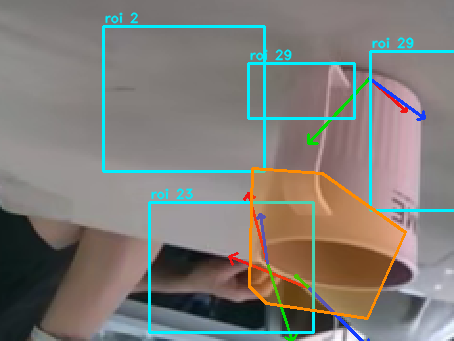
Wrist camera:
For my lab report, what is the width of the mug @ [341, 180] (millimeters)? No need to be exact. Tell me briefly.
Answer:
Around 72 mm across.
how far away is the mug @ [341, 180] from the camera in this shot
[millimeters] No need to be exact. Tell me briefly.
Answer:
Maybe 339 mm.
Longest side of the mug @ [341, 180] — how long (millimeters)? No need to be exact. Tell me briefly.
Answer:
Looks like 112 mm.
